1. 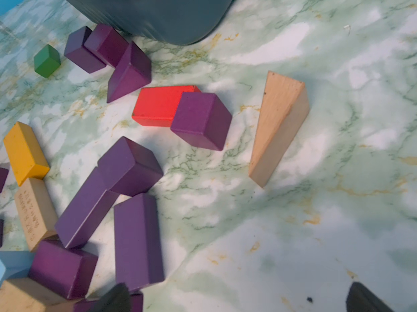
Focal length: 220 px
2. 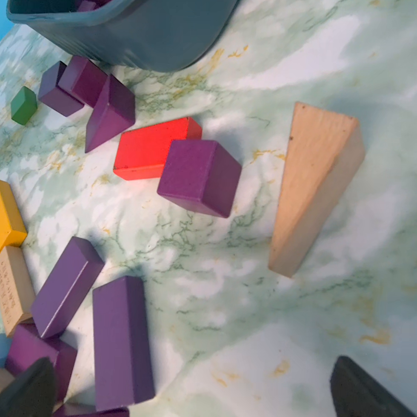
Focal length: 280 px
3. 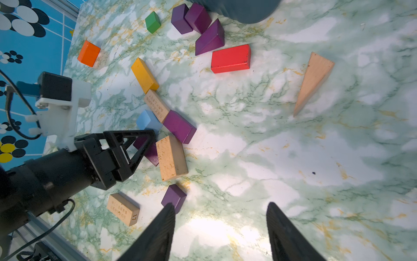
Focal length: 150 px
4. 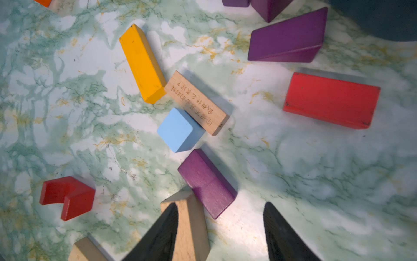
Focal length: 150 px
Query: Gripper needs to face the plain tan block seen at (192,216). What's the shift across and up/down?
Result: 0.024 metres to the left / 0.043 metres down
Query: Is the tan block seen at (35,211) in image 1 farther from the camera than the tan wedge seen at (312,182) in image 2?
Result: Yes
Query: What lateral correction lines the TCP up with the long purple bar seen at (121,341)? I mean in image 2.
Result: 0.035 metres to the left
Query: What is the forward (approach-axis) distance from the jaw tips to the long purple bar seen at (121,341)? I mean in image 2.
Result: About 0.043 metres
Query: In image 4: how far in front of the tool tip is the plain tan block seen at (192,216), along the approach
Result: About 0.024 metres
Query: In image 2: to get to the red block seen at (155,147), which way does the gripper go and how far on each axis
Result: 0.020 metres to the left / 0.042 metres up / 0.112 metres forward
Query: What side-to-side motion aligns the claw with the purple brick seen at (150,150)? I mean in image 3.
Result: 0.121 metres to the left
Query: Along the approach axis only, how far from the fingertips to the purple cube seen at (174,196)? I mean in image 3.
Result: About 0.091 metres
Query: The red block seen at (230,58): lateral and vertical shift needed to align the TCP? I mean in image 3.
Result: 0.019 metres to the right / 0.076 metres up
